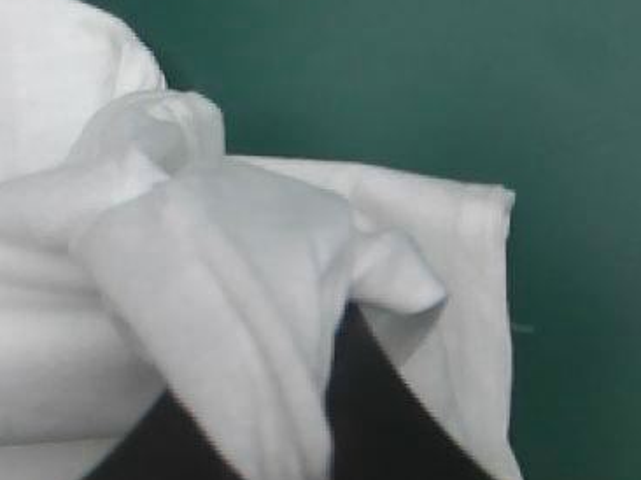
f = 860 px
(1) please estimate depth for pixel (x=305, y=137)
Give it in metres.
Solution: 0.213 m
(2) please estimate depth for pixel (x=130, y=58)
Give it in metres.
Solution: 0.198 m
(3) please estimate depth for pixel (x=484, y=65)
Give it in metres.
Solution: 0.204 m
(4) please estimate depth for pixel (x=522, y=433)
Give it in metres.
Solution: 0.207 m
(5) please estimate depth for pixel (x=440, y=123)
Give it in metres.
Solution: 0.207 m
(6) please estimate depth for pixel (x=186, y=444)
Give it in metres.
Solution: 0.084 m
